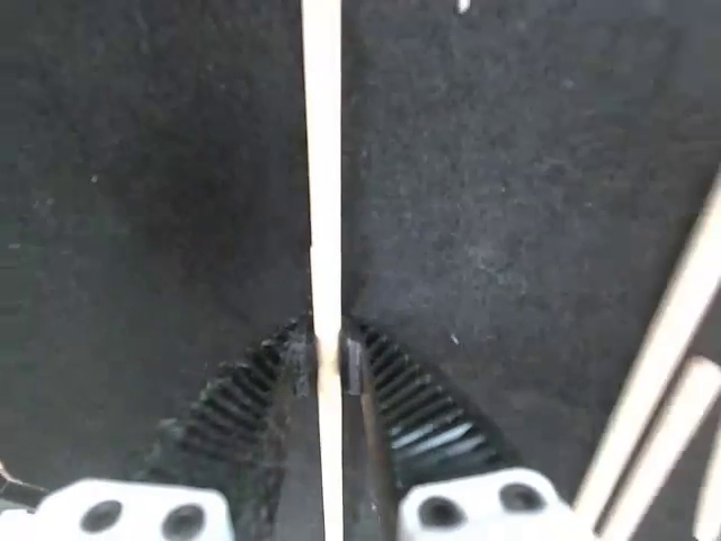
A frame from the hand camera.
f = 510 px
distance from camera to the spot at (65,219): 12.2 centimeters
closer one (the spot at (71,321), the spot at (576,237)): the spot at (576,237)
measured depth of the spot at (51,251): 12.8 centimeters
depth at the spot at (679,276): 11.4 centimeters
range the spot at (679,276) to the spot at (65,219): 14.2 centimeters
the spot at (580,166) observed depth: 10.4 centimeters
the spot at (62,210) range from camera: 12.1 centimeters
